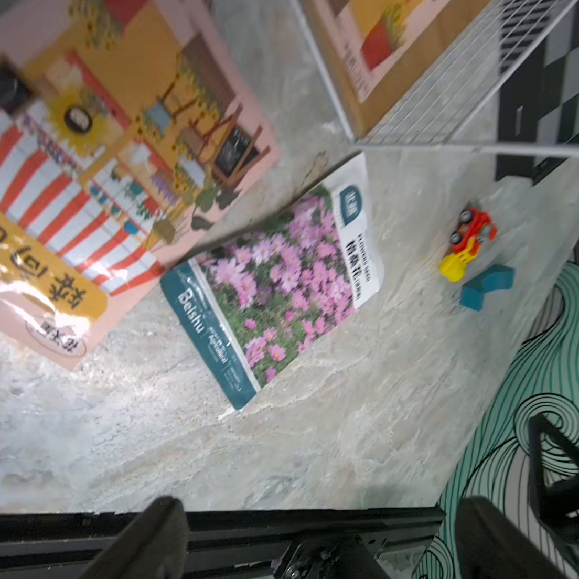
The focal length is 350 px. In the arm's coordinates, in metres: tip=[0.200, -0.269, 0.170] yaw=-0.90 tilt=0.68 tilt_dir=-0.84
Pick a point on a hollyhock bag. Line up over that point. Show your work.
Hollyhock bag: pixel (259, 297)
Going straight down, the gripper lands at: (149, 306)
Error right in the picture ≈ 0.073 m
Error up in the picture ≈ -0.012 m, ignoring height (the point only appears above the landing spot because of the viewpoint)
Picture right, in the arm's axes = (cos(yaw), sin(yaw)) = (cos(-0.90), sin(-0.90)) = (0.622, -0.783)
Picture up, in the arm's axes = (-sin(yaw), cos(yaw)) = (0.783, 0.622)
Move = error right × picture right + error up × picture up = 0.073 × (0.622, -0.783) + (-0.012) × (0.783, 0.622) = (0.036, -0.065) m
New position = tip + move = (0.200, -0.269) + (0.036, -0.065) = (0.236, -0.334) m
Distance to move = √(0.036² + (-0.065)²) = 0.074 m
Lined up to begin with (within 0.02 m)? 0.074 ≥ 0.02, so no
